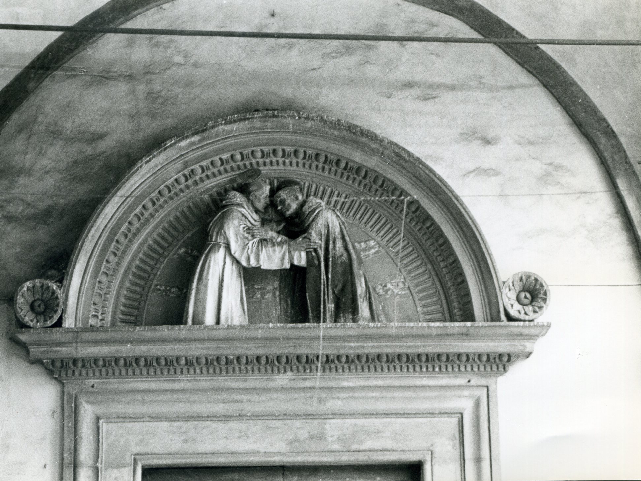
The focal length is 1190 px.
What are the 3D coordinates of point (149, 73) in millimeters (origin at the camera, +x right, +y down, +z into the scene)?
(-881, -860, 6147)

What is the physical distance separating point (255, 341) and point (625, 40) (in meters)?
2.37

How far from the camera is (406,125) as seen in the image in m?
6.18

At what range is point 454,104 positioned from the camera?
622 cm

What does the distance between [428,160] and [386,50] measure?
63 centimetres

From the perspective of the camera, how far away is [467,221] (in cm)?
584

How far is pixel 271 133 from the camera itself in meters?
5.95

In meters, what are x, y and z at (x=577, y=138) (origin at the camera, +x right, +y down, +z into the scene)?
(1.35, -0.53, 6.24)

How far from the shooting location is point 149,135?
19.9 feet

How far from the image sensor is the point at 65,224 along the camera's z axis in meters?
5.95

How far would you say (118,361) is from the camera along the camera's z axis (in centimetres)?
568

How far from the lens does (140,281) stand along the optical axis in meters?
5.91

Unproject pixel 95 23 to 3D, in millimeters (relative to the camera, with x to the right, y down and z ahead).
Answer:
(-1157, -1117, 6135)

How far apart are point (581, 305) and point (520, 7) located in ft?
5.27

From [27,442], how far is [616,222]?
124 inches

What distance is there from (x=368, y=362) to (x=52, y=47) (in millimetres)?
2273

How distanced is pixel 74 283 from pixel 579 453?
2.58m

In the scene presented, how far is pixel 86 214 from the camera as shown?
5.97m
